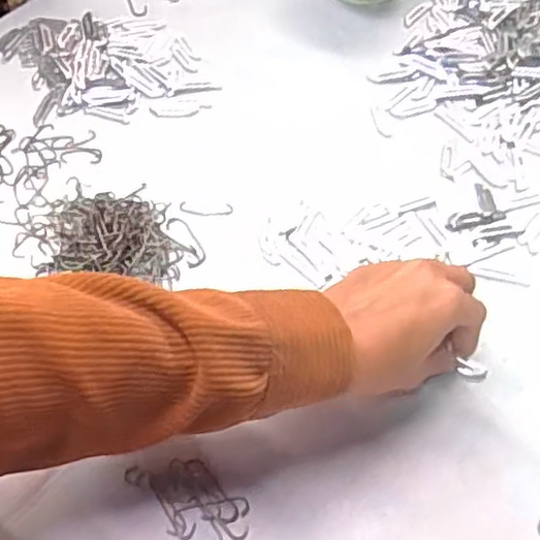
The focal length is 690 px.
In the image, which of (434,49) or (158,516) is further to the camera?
(434,49)

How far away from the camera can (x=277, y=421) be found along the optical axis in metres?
0.416

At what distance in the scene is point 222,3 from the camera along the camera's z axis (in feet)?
2.193

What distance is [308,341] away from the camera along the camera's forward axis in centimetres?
33.5

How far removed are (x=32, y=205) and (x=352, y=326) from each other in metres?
0.278

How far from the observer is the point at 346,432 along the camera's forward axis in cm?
41.7

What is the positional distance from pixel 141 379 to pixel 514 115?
40.2cm

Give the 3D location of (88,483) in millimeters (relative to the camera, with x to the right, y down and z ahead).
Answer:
(-105, 124, 391)

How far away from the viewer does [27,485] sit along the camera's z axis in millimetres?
386

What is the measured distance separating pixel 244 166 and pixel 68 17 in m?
0.248

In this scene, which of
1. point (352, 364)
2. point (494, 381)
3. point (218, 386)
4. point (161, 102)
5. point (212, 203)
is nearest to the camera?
point (218, 386)

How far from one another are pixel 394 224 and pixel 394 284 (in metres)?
0.143

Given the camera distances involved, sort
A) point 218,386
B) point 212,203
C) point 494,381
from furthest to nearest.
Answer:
point 212,203
point 494,381
point 218,386

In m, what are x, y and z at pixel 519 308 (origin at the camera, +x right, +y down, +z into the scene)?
(0.162, 0.025, 0.469)

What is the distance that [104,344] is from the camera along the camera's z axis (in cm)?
30.6

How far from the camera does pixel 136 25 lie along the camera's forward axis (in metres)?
0.640

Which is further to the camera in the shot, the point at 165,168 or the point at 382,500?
the point at 165,168

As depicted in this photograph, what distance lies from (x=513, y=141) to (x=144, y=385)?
0.378 metres

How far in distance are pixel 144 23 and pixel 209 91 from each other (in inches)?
4.58

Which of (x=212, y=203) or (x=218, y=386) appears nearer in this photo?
(x=218, y=386)

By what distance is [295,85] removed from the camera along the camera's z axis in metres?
0.586

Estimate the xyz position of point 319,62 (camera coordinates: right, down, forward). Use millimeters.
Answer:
(42, -180, 607)

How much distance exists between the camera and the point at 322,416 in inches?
16.57
